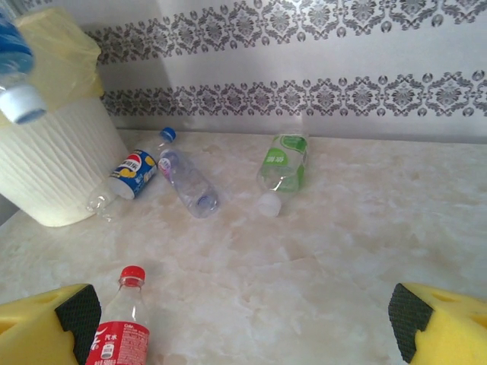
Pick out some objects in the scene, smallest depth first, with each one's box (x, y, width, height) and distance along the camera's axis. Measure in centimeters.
- blue Pepsi bottle: [0, 11, 47, 113]; 24.0 cm
- blue bottle white cap: [0, 84, 47, 40]; 24.1 cm
- red Coke bottle: [86, 266, 63, 99]; 29.8 cm
- yellow plastic bag: [15, 8, 88, 105]; 42.0 cm
- green label plastic bottle: [257, 134, 51, 83]; 43.0 cm
- white trash bin: [0, 97, 128, 130]; 46.8 cm
- blue Pepsi bottle: [86, 127, 91, 94]; 53.2 cm
- clear bottle blue cap: [160, 127, 17, 15]; 62.7 cm

